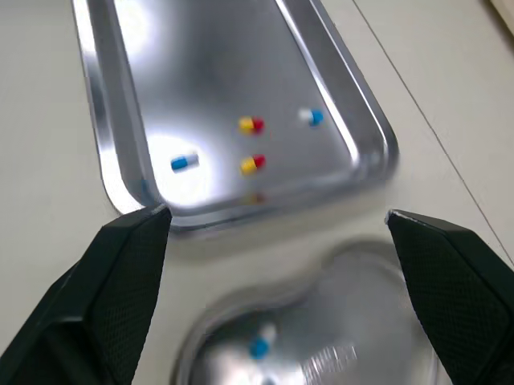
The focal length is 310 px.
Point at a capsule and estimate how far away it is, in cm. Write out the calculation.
Pixel: (182, 162)
Edge pixels: (171, 166), (197, 157)
Size in the image = sqrt((197 - 171)**2 + (166 - 157)**2) = 28 px
Real size ~ 1.9 cm
Depth = focal length * real size / size in the image = 310 * 1.9 / 28 = 21.0 cm
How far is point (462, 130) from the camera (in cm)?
28.6
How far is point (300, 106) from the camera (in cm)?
25.8
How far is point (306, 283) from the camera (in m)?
0.19
